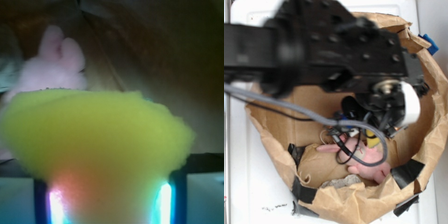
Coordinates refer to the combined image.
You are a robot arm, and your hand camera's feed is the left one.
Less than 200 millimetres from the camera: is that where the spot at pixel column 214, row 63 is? Yes.
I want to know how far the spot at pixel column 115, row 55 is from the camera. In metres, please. Looking through the camera, the spot at pixel column 115, row 55 is about 0.122 metres away.
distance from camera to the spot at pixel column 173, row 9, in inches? Along the camera's viewing axis, the spot at pixel column 173, row 9 is 3.0 inches out.
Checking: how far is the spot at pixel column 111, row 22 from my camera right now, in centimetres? From the lens, the spot at pixel column 111, row 22 is about 11.5 centimetres away.
